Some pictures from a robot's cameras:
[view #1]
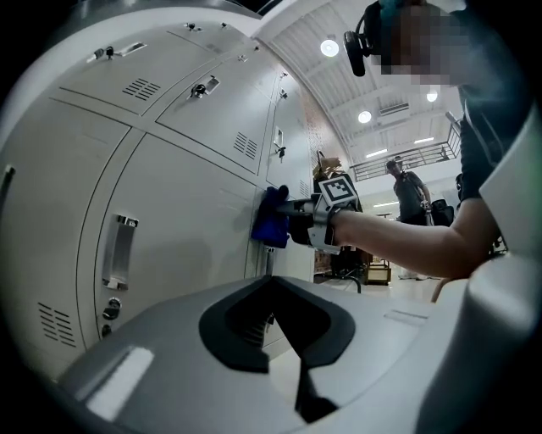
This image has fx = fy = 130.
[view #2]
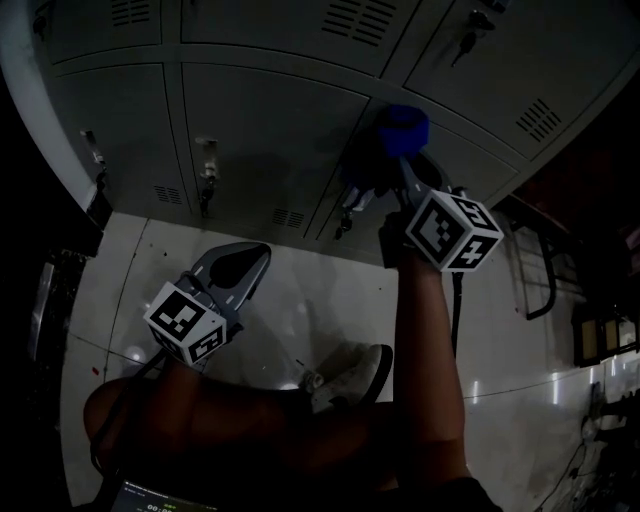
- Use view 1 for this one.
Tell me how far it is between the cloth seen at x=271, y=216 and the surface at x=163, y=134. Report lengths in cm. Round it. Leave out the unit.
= 28
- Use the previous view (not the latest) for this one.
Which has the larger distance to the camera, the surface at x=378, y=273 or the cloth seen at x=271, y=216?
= surface at x=378, y=273
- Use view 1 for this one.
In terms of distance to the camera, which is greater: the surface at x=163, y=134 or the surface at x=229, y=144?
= surface at x=229, y=144
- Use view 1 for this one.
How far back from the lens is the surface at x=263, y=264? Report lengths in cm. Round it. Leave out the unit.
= 29
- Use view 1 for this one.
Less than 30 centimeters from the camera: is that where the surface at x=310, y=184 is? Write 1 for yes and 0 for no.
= 0
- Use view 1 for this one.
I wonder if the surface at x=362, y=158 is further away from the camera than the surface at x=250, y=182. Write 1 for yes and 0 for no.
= 1
